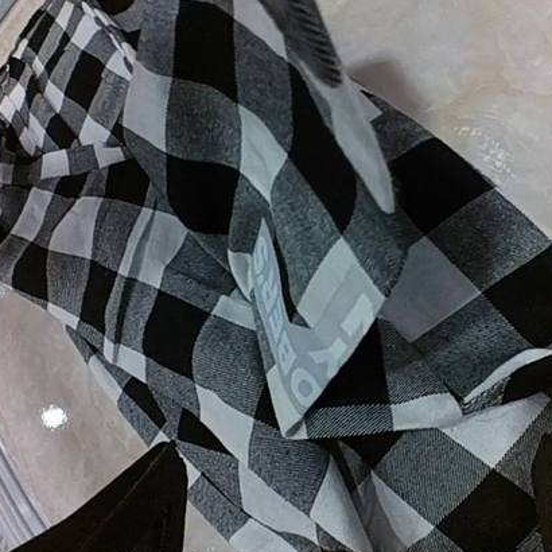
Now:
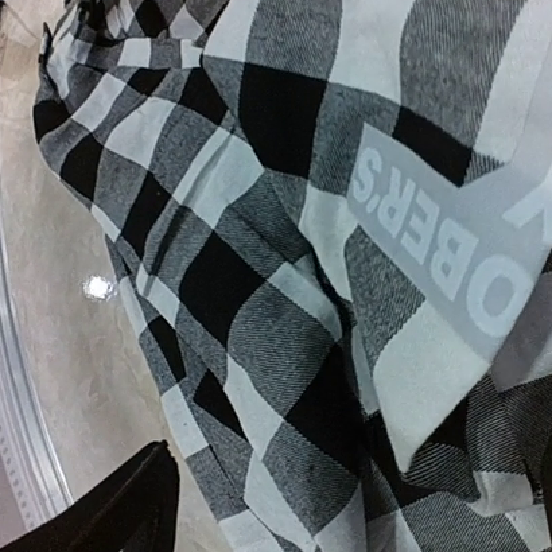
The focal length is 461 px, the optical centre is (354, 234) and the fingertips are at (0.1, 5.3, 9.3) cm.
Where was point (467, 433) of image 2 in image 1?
[390, 377]
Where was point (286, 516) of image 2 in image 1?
[282, 509]
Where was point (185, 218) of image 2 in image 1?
[132, 288]
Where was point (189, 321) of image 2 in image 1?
[157, 371]
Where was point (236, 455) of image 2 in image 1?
[226, 472]
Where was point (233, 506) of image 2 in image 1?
[237, 520]
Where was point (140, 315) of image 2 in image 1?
[114, 384]
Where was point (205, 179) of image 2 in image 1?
[142, 251]
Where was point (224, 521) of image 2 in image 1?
[233, 538]
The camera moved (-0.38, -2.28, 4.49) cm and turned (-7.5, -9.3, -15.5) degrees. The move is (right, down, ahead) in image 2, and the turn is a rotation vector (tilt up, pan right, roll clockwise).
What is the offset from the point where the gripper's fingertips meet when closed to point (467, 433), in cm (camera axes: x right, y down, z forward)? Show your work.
Match in image 1: (390, 377)
Lens distortion: too large to triangulate
Depth ≈ 13.0 cm
Right of the camera ≈ 3.5 cm
Down from the camera ≈ 6.1 cm
From the fingertips = (right, down, depth) - fingertips = (3.5, 6.1, 13.0) - (0.1, 5.3, 9.3) = (3.4, 0.8, 3.7) cm
Between the fingers? no
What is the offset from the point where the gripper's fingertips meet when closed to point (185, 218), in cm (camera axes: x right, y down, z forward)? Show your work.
Match in image 1: (132, 288)
Lens distortion: significant, but it mostly cancels in the depth
With the camera's turn undone = (132, 288) rotated by (7.5, 9.3, 15.5) degrees = (219, 179)
Shift in y = 179 - 218 = -39 px
Pixels from centre = 179 - 234 = -55 px
Depth = (focal length × move down - pixels from centre × move ahead) / shift = (461 × (-2.28) - (-55) × 4.49) / (-39) = (-1051.08 - (-246.95)) / (-39) = -804.13 / (-39) = 20.6 cm
Right of the camera ≈ -8.0 cm
Down from the camera ≈ -0.7 cm
From the fingertips = (right, down, depth) - fingertips = (-8.0, -0.7, 20.6) - (0.1, 5.3, 9.3) = (-8.1, -6.0, 11.3) cm
Between the fingers? no
